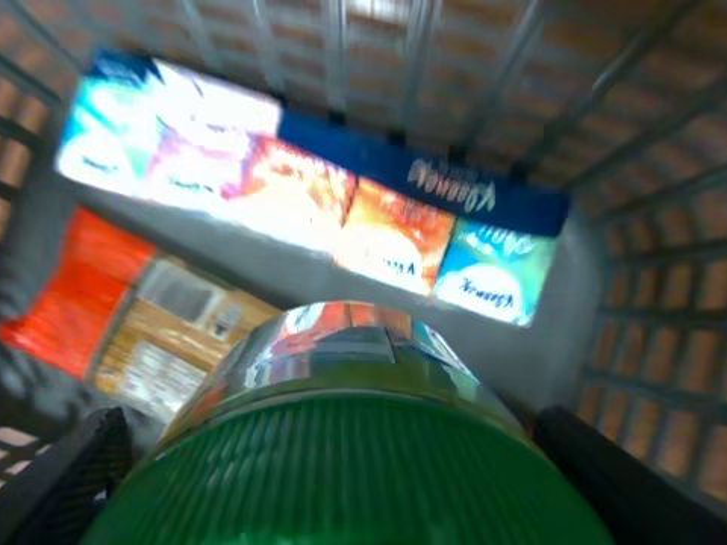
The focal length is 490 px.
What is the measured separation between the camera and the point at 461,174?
253 millimetres

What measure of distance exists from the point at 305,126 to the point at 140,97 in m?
0.089

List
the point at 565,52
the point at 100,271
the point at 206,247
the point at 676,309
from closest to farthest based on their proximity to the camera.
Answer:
the point at 565,52 < the point at 676,309 < the point at 100,271 < the point at 206,247

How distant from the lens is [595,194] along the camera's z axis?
0.878ft

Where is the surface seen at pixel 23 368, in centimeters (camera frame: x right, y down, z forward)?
(-21.4, 6.1, 29.9)

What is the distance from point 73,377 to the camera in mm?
300

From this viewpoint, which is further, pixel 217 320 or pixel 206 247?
pixel 206 247

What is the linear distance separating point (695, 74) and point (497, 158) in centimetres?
10.6

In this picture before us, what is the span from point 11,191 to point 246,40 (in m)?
0.169

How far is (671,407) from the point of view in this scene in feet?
0.711

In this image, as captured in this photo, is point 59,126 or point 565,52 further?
point 59,126

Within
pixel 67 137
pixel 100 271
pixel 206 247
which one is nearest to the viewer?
pixel 67 137

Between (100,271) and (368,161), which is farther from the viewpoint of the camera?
(100,271)

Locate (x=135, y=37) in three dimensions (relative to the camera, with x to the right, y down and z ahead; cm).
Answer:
(-11.5, -11.8, 24.1)

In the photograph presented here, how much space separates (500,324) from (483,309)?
0.147ft

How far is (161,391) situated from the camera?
269 millimetres

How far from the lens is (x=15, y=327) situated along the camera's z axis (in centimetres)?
27.4

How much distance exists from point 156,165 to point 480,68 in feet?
0.553

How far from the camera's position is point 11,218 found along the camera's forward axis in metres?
0.278

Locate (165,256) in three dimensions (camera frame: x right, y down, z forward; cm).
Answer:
(-11.8, -0.9, 28.9)

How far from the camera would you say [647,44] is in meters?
0.165

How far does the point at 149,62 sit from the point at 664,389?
0.980 feet

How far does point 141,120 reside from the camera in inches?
10.00
